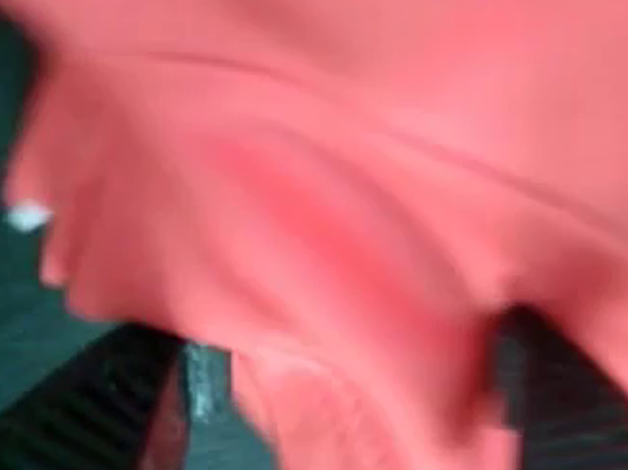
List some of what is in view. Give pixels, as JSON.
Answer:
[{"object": "red shirt", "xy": [424, 0]}]

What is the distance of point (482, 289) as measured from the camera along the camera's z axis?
130mm

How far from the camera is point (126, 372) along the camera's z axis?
4.23 inches

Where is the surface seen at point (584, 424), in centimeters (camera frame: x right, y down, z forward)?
(3.0, 2.1, 10.0)

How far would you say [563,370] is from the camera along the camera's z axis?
0.364 ft

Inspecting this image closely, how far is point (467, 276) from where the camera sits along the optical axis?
0.424 feet

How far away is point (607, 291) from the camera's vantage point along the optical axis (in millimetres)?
130

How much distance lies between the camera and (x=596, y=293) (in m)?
0.130

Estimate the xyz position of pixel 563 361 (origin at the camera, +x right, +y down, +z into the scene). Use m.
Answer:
(0.032, 0.016, 0.113)

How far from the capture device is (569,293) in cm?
13.0

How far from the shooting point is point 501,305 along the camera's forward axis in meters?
0.131

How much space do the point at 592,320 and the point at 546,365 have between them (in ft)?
0.077
